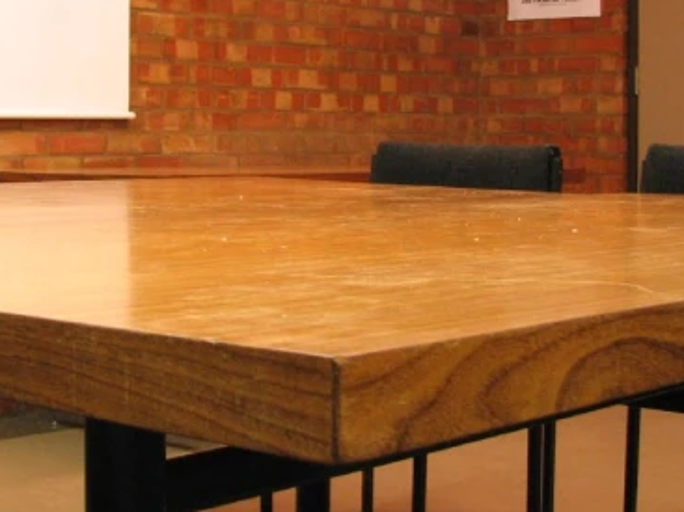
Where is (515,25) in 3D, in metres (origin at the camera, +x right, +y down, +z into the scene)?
(0.70, -0.93, 5.68)

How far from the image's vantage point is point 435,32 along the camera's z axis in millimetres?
5546

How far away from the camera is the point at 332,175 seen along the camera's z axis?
3822mm

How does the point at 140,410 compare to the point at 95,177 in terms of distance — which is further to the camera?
the point at 95,177

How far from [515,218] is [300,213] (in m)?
0.26

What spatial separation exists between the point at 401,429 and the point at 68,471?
9.91 feet

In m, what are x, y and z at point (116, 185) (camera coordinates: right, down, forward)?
(-0.41, -0.13, 2.54)

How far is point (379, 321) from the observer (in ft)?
2.24

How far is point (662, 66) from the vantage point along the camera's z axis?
535 cm

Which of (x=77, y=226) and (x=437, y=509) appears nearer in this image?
(x=77, y=226)

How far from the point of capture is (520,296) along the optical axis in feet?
2.58

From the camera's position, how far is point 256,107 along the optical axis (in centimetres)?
480

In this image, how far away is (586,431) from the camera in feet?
13.2

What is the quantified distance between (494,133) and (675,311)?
504 centimetres

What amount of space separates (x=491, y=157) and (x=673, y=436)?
151cm

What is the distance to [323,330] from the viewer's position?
65 cm

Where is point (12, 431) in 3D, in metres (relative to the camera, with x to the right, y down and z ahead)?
(-0.93, 0.49, 3.97)

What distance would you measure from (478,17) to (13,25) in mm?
2324

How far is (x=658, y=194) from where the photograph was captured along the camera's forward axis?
2.37 metres

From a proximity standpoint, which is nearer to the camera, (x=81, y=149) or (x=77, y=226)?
(x=77, y=226)

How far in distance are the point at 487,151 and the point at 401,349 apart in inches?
87.4

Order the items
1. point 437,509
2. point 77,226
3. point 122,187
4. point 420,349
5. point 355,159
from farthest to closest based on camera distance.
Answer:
point 355,159 → point 437,509 → point 122,187 → point 77,226 → point 420,349

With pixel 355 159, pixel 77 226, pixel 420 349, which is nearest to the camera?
pixel 420 349
